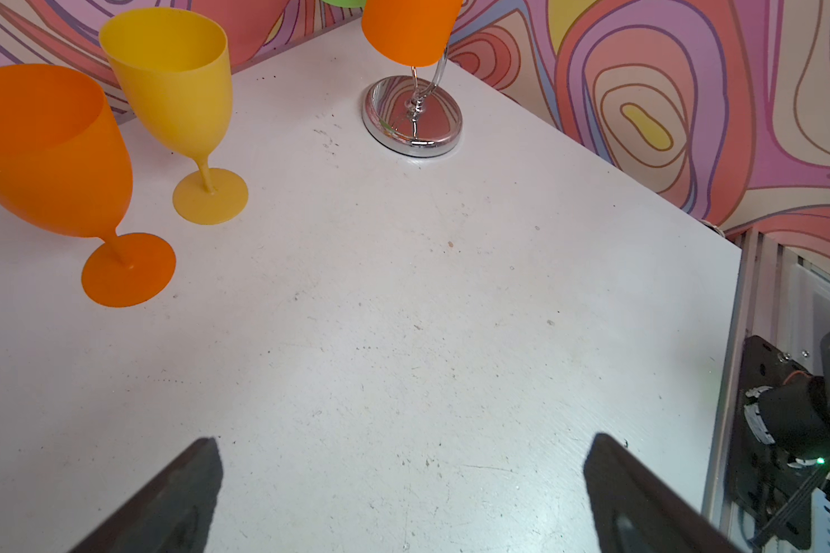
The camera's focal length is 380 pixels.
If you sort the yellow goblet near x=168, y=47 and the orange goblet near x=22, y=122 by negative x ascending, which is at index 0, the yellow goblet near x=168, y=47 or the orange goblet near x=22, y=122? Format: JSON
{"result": "the yellow goblet"}

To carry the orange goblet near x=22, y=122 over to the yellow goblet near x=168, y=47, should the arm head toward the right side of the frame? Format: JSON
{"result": "yes"}

